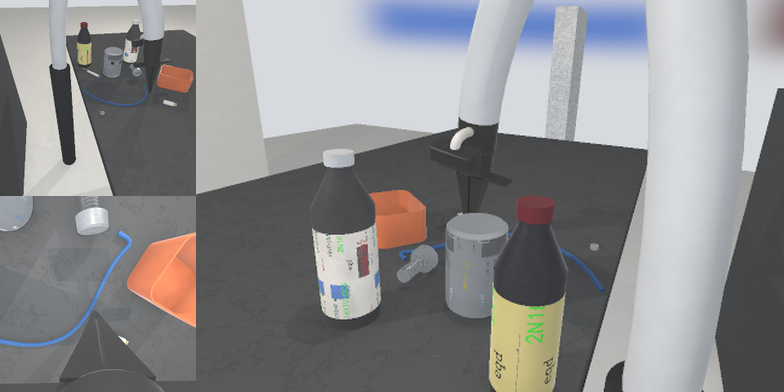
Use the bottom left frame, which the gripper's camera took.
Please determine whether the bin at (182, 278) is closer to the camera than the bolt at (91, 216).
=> No.
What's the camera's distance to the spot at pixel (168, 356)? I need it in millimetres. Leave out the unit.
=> 265
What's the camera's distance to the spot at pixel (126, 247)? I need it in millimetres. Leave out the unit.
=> 149
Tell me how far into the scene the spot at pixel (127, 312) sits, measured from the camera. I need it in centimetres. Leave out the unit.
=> 19.4
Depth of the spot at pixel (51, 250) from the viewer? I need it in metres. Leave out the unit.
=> 0.132
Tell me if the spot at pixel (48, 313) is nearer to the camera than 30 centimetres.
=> Yes.
